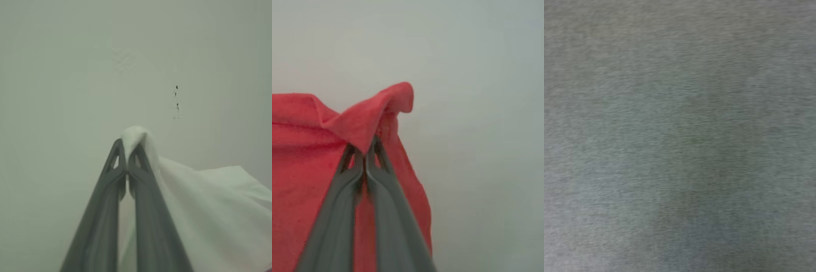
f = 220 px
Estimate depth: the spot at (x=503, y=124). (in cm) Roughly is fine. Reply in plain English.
The spot at (x=503, y=124) sits about 27 cm away.

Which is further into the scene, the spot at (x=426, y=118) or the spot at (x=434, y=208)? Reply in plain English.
Farther: the spot at (x=434, y=208)

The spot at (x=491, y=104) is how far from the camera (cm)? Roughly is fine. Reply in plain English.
Maybe 26 cm.

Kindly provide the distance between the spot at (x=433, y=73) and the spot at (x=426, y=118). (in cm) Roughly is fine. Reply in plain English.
~5 cm

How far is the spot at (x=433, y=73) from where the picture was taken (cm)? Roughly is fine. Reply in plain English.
About 24 cm.

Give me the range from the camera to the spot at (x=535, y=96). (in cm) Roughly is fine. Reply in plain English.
Maybe 25 cm.

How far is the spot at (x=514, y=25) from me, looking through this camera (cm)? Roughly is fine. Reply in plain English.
22 cm or so.

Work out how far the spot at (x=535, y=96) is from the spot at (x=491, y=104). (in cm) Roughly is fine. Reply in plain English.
They're about 4 cm apart.

